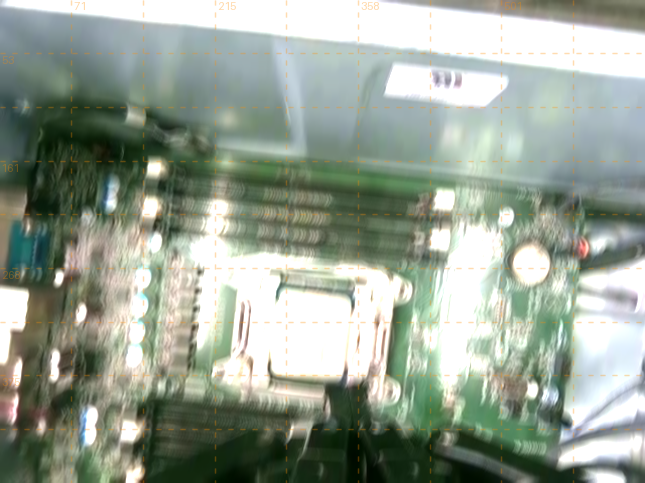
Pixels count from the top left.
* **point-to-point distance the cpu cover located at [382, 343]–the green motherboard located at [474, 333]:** 2.0 inches
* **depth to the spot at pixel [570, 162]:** 6.5 inches
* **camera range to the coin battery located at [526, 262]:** 8.4 inches
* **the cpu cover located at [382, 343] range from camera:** 8.3 inches
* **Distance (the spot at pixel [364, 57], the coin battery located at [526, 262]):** 6.3 inches
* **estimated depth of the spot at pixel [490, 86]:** 4.2 inches
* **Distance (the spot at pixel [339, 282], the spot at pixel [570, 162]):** 4.7 inches
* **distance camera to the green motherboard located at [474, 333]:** 8.6 inches
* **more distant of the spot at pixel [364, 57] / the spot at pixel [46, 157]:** The spot at pixel [46, 157]
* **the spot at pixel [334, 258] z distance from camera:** 8.5 inches
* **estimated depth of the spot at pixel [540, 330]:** 8.6 inches
